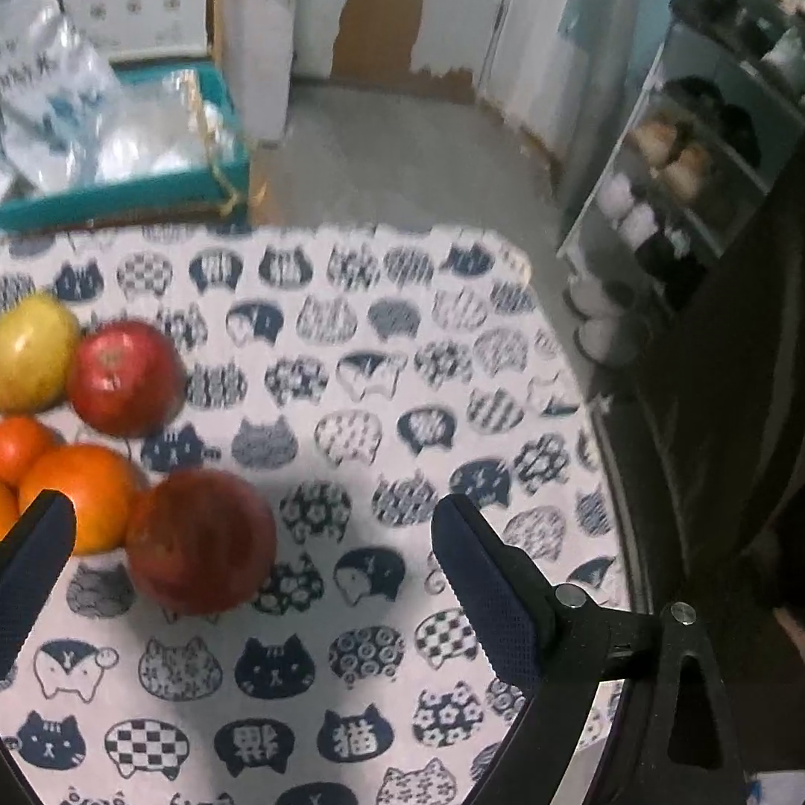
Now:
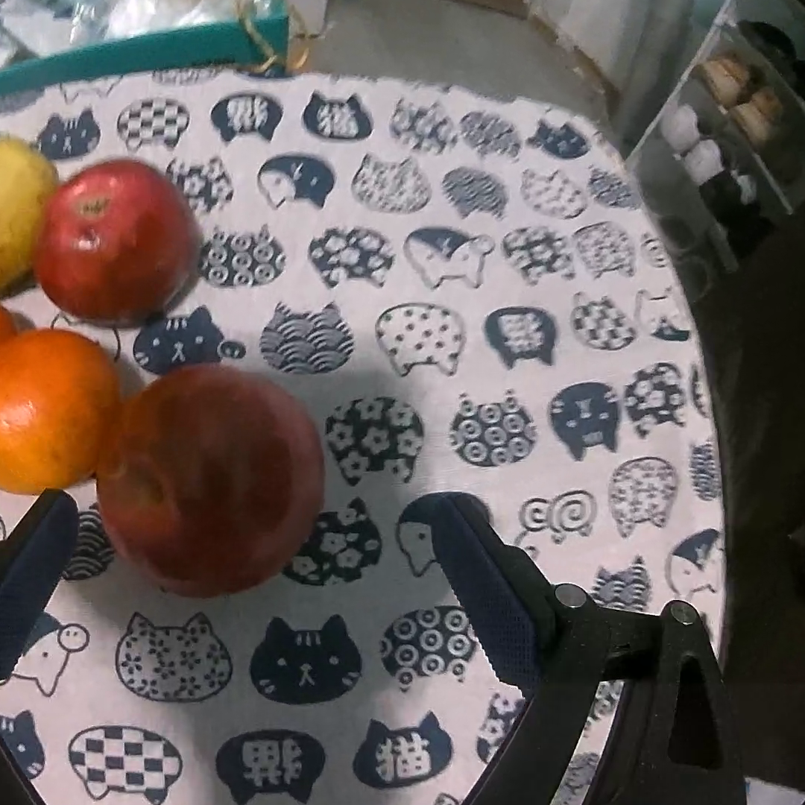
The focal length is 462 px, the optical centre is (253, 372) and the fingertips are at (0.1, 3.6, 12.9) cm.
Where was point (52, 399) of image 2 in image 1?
[95, 492]
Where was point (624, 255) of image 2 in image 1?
[518, 352]
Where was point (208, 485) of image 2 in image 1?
[202, 543]
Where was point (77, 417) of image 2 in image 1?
[113, 504]
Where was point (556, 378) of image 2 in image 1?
[455, 458]
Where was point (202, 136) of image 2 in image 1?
[182, 287]
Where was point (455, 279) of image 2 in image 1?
[374, 392]
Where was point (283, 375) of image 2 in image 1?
[248, 471]
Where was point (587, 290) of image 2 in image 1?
[483, 386]
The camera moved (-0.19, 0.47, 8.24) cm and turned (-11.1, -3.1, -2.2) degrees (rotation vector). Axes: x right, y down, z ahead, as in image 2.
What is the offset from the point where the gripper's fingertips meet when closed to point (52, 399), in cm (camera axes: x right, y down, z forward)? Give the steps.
Same point in image 1: (95, 492)
Lens distortion: small
Corrected for the turn = (95, 492) rotated by (11.1, 3.1, 2.2) degrees = (124, 393)
Disparity in x = 124 − 52 = 72 px
Pixels from centre = 124 − 253 = -129 px
Depth = (focal length × move right − pixels from centre × move ahead) ÷ disparity = (462 × (-0.19) − (-129) × 8.24) ÷ 72 = (-87.78 − (-1062.96)) ÷ 72 = 975.18 ÷ 72 = 13.5 cm
Right of the camera ≈ -6.3 cm
Down from the camera ≈ 0.8 cm
Offset = (right, down, depth) − fingertips = (-6.3, 0.8, 13.5) − (0.1, 3.6, 12.9) = (-6.4, -2.8, 0.6) cm
Would closing now pinch that exact spot? no
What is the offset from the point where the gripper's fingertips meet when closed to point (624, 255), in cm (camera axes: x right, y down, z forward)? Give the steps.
Same point in image 1: (518, 352)
Lens distortion: too large to triangulate
Depth by eye ≈ 18.9 cm
Right of the camera ≈ 20.8 cm
Down from the camera ≈ -6.6 cm
Offset = (right, down, depth) − fingertips = (20.8, -6.6, 18.9) − (0.1, 3.6, 12.9) = (20.7, -10.2, 6.0) cm
Would closing now pinch that exact spot? no
